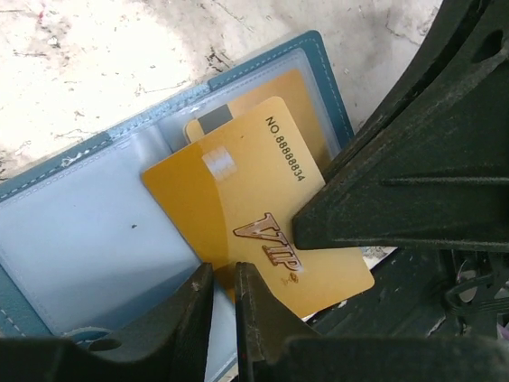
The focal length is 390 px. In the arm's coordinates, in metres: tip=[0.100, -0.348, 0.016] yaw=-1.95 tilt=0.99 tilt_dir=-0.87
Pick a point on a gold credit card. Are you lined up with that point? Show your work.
Gold credit card: at (203, 125)
Where the gripper would land, going straight down: (221, 269)
Gap right in the picture ≈ -0.009 m
Gap up in the picture ≈ 0.053 m
Picture right, in the arm's axes = (cos(yaw), sin(yaw)) = (cos(-1.95), sin(-1.95)) = (-0.370, -0.929)
Picture up, in the arm's axes = (-sin(yaw), cos(yaw)) = (0.929, -0.370)
Move = gap right × picture right + gap up × picture up = -0.009 × (-0.370, -0.929) + 0.053 × (0.929, -0.370) = (0.053, -0.011) m
Target = tip + move = (0.100, -0.348) + (0.053, -0.011) = (0.153, -0.359) m
Distance to move = √(0.053² + (-0.011)²) = 0.054 m
Lined up (within 0.02 m)? 0.054 ≥ 0.02, so no
